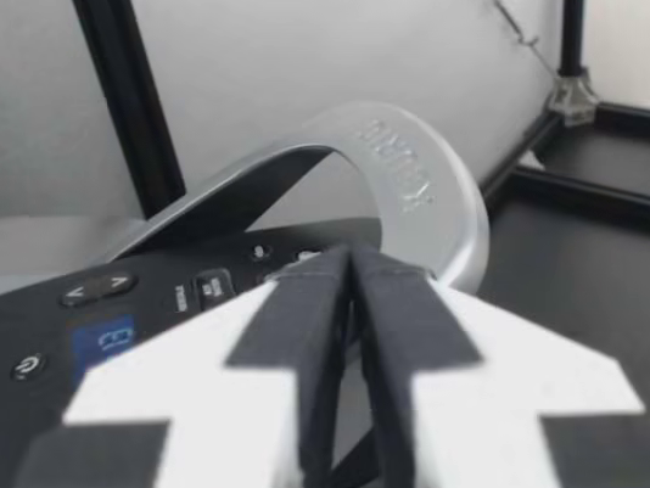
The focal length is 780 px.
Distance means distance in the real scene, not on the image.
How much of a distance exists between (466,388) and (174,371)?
2.6 centimetres

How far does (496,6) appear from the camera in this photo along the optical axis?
63.7 cm

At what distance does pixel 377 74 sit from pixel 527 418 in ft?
1.627

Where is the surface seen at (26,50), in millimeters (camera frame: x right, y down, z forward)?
(-129, -84, 341)

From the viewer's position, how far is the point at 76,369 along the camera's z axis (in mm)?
190

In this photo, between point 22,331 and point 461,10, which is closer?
point 22,331

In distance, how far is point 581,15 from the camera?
29.32 inches

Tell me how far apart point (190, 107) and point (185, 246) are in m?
0.195

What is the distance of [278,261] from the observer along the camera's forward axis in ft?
0.724

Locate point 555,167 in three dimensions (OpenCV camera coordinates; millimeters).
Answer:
(219, -73, 727)

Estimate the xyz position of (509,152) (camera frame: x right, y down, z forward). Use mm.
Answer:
(175, -87, 732)

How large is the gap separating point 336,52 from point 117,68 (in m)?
0.174

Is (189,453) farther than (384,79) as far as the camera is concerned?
No

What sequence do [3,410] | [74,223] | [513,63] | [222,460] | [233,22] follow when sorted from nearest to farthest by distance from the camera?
[222,460] → [3,410] → [74,223] → [233,22] → [513,63]

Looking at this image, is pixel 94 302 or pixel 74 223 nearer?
pixel 94 302

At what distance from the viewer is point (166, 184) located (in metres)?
0.396

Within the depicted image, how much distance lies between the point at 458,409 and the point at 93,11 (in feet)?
1.085

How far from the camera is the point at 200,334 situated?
7.9cm

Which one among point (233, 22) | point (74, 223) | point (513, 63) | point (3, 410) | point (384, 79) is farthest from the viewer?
point (513, 63)

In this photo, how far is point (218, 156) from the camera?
44.0cm

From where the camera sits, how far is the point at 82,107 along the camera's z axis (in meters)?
0.370

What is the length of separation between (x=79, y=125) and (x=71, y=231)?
10.1 cm

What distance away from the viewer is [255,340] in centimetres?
7.7
